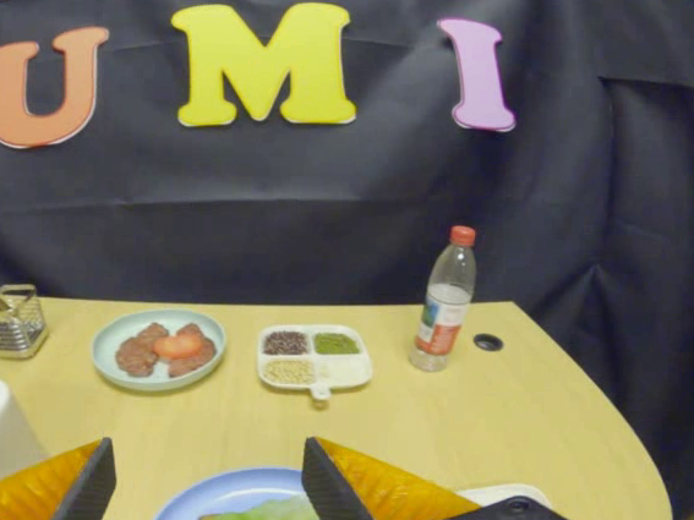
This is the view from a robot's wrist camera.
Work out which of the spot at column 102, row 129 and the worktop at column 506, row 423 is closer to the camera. The worktop at column 506, row 423
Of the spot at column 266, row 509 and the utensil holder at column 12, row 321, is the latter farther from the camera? Yes
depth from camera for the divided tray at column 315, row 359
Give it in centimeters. 55.1 centimeters
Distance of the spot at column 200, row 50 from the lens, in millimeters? 652 millimeters
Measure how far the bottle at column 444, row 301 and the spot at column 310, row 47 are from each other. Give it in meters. 0.611 meters
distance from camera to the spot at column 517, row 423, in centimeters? 45.7 centimeters
